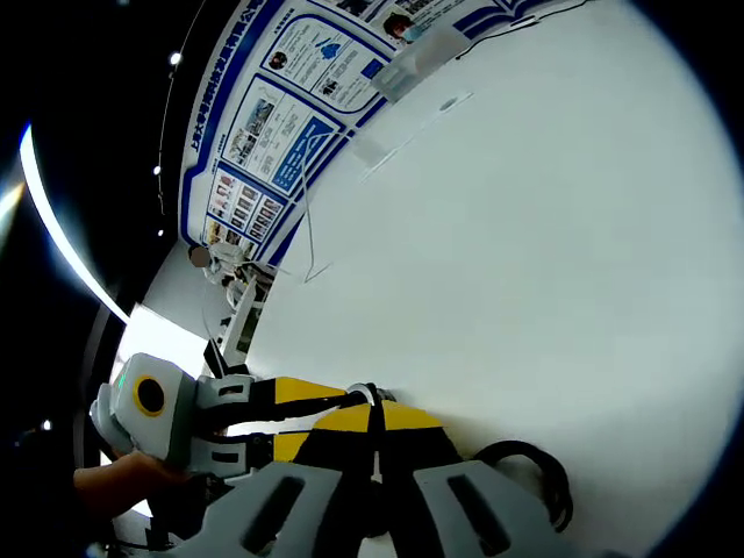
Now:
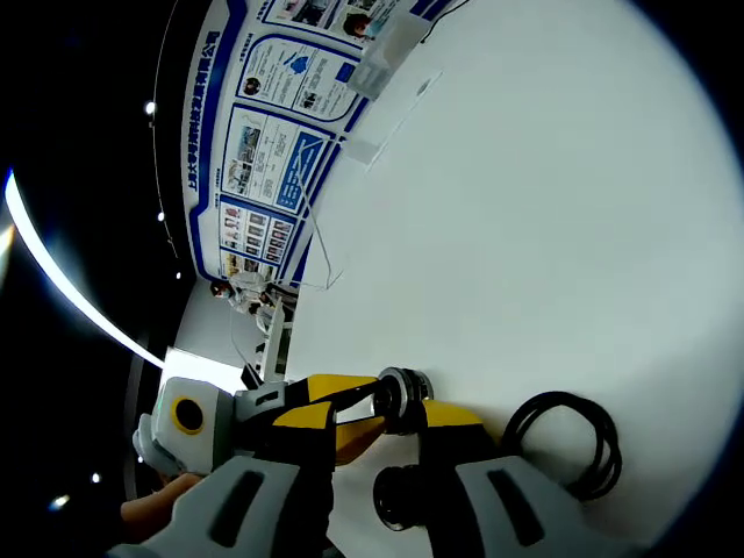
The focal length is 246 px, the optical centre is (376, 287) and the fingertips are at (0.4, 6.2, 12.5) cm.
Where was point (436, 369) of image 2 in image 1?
[405, 390]
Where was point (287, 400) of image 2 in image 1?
[251, 397]
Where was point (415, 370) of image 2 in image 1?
[384, 389]
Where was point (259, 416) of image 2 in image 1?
[222, 407]
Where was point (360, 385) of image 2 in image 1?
[328, 396]
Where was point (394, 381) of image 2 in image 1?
[362, 397]
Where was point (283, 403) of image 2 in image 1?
[246, 399]
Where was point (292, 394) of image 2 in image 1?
[257, 392]
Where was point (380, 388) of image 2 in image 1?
[347, 402]
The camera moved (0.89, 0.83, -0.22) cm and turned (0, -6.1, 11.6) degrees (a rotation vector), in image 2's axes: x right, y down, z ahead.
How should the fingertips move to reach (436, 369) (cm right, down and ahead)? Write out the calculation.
Same point in image 1: (405, 390)
Lens distortion: small
Corrected for the turn = (405, 390) rotated by (0, 6.1, -11.6) degrees = (453, 382)
Disparity in x = 453 - 436 = 17 px
Pixels from centre = 453 - 376 = 77 px
Depth = (focal length * move right - pixels from centre * move ahead) / disparity = (246 * 0.89 - 77 * (-0.22)) / 17 = (218.94 - (-16.94)) / 17 = 235.88 / 17 = 13.9 cm
Right of the camera ~ 3.6 cm
Down from the camera ~ 4.9 cm
Offset = (right, down, depth) - fingertips = (3.6, 4.9, 13.9) - (0.4, 6.2, 12.5) = (3.2, -1.3, 1.4) cm
Between the fingers? maybe
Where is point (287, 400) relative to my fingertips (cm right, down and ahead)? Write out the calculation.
Same point in image 1: (251, 397)
Lens distortion: too large to triangulate
Depth ~ 15.1 cm
Right of the camera ~ -6.2 cm
Down from the camera ~ 7.9 cm
Offset = (right, down, depth) - fingertips = (-6.2, 7.9, 15.1) - (0.4, 6.2, 12.5) = (-6.6, 1.7, 2.6) cm
Between the fingers? no
